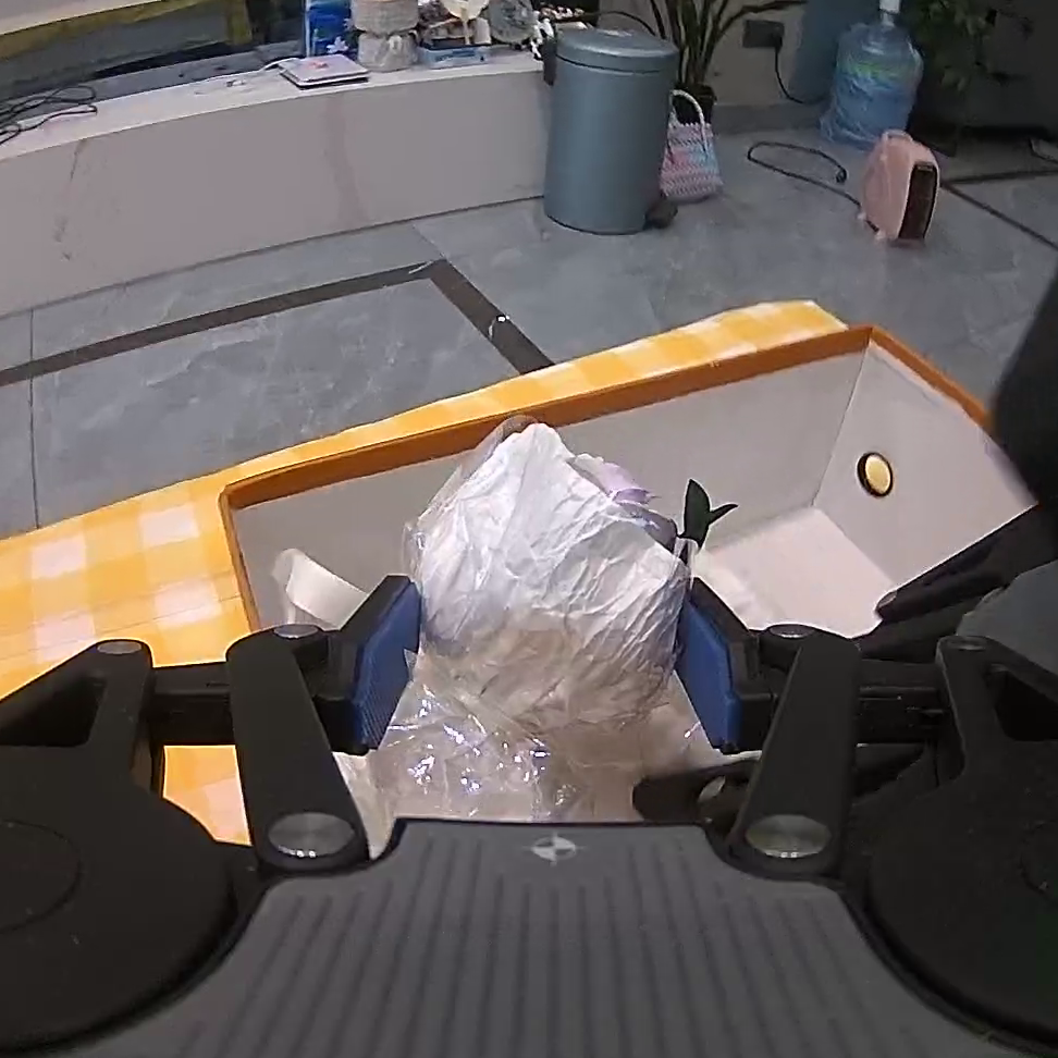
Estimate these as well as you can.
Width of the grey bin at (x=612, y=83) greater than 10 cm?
Yes
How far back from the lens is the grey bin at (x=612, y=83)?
Approx. 145.2 cm
